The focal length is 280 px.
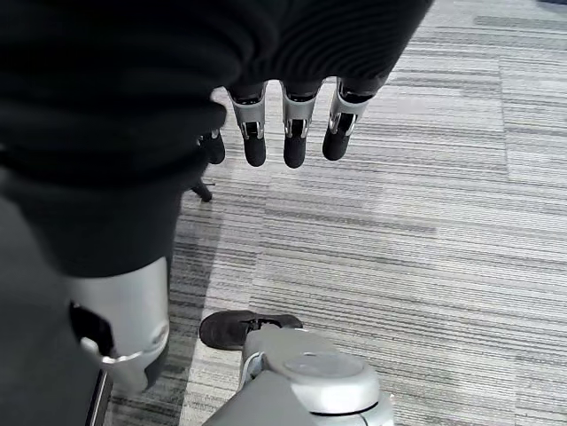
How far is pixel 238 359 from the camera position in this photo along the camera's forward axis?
51.0 cm

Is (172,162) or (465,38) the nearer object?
(172,162)

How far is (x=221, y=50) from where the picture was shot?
0.180 ft

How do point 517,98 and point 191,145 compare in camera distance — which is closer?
point 191,145

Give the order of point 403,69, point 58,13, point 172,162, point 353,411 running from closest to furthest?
point 58,13, point 172,162, point 353,411, point 403,69

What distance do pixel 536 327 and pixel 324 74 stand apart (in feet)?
1.997

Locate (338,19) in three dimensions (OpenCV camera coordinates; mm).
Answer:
(16, -48, 64)

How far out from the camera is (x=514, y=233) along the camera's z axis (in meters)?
0.500

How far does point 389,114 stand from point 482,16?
13.33 inches

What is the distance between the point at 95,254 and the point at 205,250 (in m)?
0.522

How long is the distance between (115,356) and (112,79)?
0.071 metres

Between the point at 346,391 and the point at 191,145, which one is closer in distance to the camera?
the point at 191,145

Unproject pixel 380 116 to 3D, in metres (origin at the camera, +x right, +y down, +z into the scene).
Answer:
(0.233, -0.235, 0.593)

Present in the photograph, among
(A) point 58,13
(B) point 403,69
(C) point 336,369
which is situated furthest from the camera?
(B) point 403,69

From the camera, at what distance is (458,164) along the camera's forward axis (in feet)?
1.785

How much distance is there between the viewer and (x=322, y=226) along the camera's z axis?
21.67 inches

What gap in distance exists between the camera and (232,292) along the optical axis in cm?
54.3

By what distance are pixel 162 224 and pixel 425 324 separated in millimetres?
540

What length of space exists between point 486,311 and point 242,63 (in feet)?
1.928

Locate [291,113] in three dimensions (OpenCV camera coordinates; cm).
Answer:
(1.2, -6.6, 16.0)

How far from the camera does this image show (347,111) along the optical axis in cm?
13.6

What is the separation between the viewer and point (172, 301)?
0.556 meters

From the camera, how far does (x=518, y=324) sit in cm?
46.7
